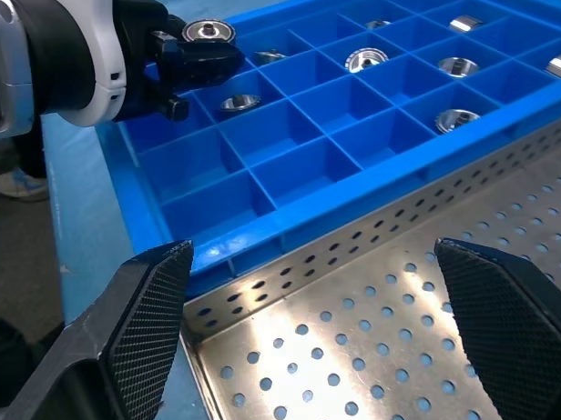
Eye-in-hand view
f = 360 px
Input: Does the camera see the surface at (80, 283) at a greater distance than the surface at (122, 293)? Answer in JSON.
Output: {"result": true}
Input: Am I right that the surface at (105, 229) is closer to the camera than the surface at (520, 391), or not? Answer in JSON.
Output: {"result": false}
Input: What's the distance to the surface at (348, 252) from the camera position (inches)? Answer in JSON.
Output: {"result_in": 8.6}
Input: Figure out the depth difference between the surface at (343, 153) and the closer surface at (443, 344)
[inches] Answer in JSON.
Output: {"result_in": 1.5}
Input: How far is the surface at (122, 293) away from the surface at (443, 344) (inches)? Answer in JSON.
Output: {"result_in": 7.1}
